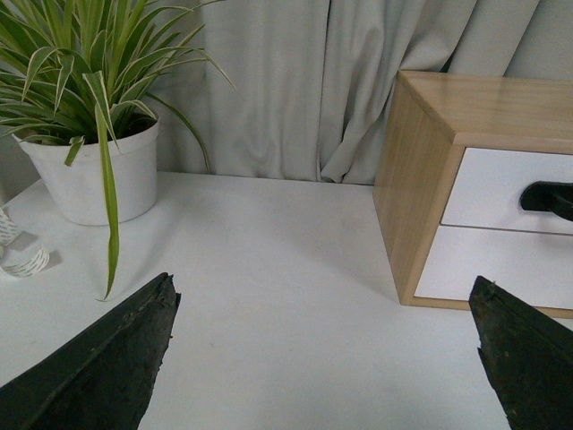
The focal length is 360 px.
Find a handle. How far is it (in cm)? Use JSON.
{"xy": [548, 198], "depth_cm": 31.0}
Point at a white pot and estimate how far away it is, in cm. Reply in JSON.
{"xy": [94, 171], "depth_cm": 44.3}
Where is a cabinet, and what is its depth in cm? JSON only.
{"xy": [407, 179], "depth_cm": 42.0}
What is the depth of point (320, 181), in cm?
66.2
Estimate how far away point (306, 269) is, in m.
0.461
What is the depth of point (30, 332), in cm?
35.7
